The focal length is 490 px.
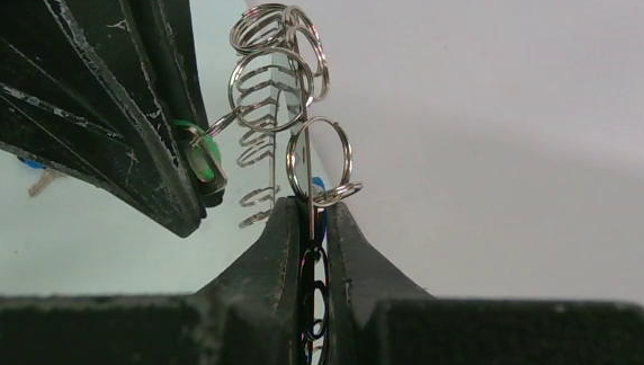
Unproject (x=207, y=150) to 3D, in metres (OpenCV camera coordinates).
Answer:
(-0.034, -0.010, 0.142)

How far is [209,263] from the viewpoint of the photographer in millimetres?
537

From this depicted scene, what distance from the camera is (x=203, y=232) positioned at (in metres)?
0.546

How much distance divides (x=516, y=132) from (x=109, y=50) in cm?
59.3

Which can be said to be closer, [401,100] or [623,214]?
[623,214]

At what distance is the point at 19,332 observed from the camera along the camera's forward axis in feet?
0.109

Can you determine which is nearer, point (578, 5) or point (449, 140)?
point (578, 5)

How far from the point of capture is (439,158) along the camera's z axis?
676 millimetres

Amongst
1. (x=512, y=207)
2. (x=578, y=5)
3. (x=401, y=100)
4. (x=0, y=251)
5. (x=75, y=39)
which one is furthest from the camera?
(x=401, y=100)

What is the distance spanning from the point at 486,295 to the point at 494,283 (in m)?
0.023

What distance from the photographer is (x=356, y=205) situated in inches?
29.98

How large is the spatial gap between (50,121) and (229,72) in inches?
22.92

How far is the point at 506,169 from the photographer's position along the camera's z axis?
0.633 meters

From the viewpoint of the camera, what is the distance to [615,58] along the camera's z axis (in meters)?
0.544

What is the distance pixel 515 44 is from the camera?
0.597 meters

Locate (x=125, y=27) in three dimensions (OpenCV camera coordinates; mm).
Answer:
(-44, -35, 107)

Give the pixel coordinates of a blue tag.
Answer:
(32, 162)

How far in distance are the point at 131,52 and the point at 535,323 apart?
104mm

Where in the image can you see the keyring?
(282,67)
